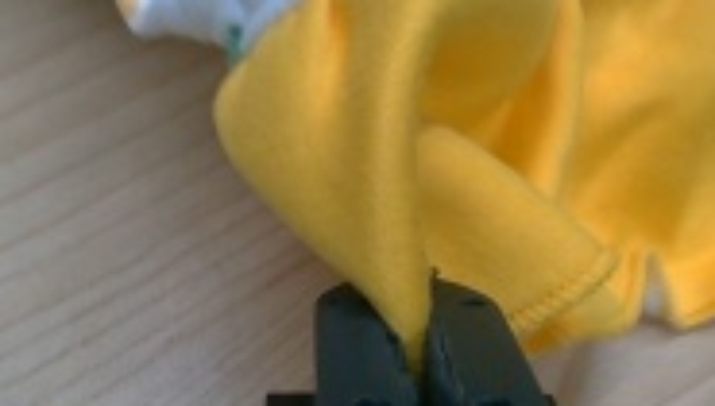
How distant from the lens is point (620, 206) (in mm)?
166

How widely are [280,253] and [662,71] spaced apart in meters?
0.078

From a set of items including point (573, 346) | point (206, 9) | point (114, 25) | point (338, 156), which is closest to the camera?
point (338, 156)

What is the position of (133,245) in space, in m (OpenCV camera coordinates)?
(-0.044, 0.008, 0.162)

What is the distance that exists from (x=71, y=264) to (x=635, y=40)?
11.3 cm

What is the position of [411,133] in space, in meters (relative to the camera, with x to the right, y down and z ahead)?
(0.006, -0.008, 0.098)

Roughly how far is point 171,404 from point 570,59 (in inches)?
3.52

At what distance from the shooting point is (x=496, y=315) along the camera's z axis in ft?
0.321

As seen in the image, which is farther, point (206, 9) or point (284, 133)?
point (206, 9)

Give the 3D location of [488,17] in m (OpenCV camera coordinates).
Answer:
(0.015, -0.022, 0.103)

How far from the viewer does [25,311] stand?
0.152m

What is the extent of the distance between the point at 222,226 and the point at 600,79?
7.6 centimetres

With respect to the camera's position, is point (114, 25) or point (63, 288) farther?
point (114, 25)

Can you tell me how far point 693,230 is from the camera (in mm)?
169

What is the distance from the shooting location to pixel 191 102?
18.4 centimetres

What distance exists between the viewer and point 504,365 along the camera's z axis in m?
0.086

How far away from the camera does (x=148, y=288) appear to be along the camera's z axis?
0.157 meters

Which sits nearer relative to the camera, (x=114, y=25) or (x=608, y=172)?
(x=608, y=172)

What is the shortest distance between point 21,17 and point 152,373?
94 mm

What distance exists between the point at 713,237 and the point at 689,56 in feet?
0.123

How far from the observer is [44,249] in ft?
0.524

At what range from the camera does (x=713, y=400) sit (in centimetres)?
15.7

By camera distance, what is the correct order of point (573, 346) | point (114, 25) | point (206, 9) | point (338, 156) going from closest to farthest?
point (338, 156)
point (206, 9)
point (573, 346)
point (114, 25)
